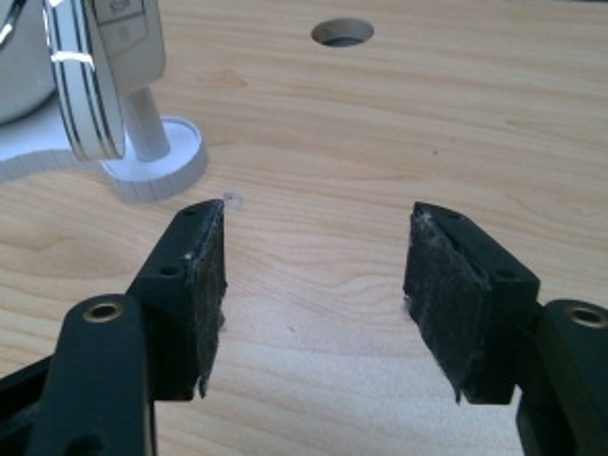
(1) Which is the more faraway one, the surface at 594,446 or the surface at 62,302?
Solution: The surface at 62,302
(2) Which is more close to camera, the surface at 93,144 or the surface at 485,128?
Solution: The surface at 93,144
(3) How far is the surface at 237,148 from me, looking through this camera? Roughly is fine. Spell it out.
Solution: Twenty-seven centimetres
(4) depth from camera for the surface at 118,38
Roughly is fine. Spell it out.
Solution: Eighteen centimetres
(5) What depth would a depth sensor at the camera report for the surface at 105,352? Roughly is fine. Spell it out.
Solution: Six centimetres
